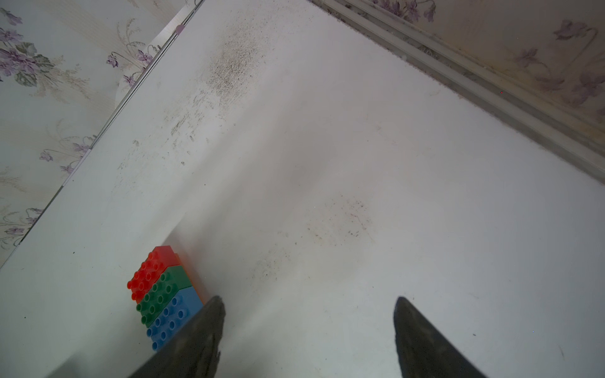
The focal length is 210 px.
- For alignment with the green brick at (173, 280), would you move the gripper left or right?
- Left
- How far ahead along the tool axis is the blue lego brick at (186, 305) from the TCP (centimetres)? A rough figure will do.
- 9 cm
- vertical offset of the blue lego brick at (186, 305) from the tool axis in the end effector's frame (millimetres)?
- 129 mm down
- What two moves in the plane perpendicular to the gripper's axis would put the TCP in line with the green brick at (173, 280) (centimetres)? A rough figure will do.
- 16 cm to the left, then 12 cm down
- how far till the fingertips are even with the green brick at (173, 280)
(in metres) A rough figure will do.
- 0.12 m
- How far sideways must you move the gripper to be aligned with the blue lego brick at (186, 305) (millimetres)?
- 134 mm to the left
